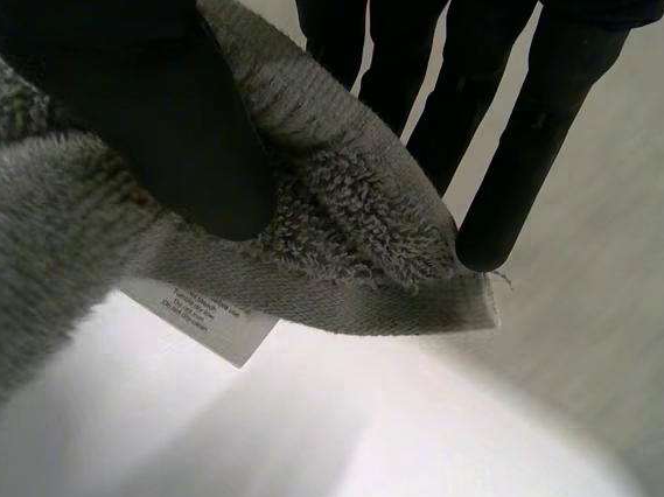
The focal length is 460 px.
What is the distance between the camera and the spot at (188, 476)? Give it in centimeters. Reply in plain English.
The range from the camera to the spot at (188, 476) is 25.6 cm.
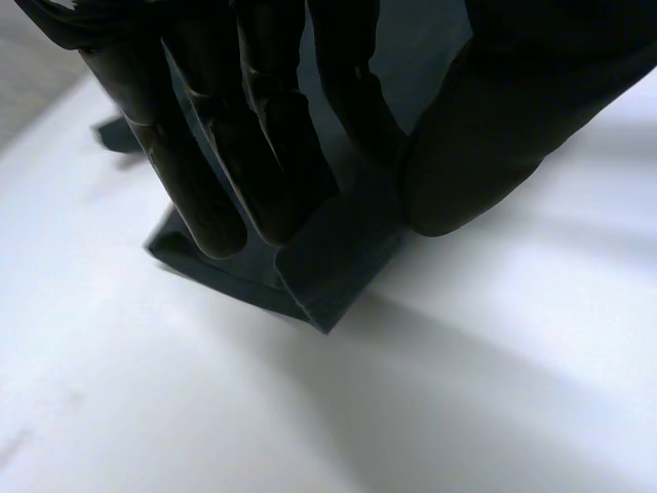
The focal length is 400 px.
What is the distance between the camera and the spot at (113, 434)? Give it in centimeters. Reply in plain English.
The range from the camera to the spot at (113, 434) is 29.0 cm.
